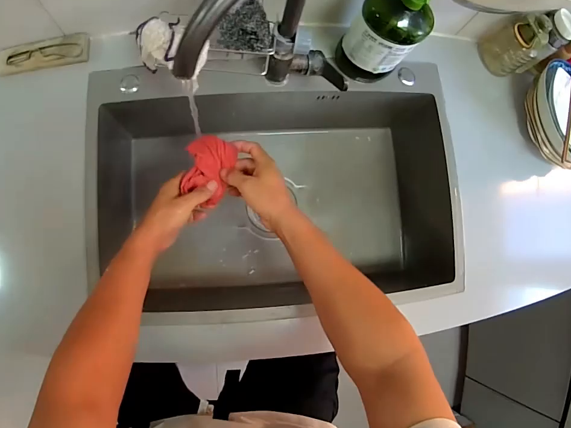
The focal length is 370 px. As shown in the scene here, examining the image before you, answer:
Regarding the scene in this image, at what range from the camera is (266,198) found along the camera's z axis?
0.516 m

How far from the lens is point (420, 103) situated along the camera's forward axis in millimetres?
693

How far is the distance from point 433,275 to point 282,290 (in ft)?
1.025

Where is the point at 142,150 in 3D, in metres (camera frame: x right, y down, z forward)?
(-0.313, -0.139, 0.764)

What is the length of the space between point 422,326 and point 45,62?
1.436 m

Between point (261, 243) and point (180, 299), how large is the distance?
207mm

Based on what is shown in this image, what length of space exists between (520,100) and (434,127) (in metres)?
0.269

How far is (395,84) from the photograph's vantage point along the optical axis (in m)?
0.649

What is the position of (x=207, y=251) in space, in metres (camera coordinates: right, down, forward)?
(-0.162, 0.079, 0.768)

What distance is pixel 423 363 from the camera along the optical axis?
36.9cm

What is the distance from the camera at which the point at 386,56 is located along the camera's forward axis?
52.5 centimetres

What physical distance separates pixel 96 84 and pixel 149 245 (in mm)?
318

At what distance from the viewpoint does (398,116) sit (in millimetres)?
773

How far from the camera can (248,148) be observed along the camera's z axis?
1.856ft

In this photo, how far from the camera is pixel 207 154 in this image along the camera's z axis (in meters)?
0.545

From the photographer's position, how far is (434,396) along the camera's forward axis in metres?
0.333

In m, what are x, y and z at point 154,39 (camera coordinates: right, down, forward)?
(-0.174, -0.240, 0.446)
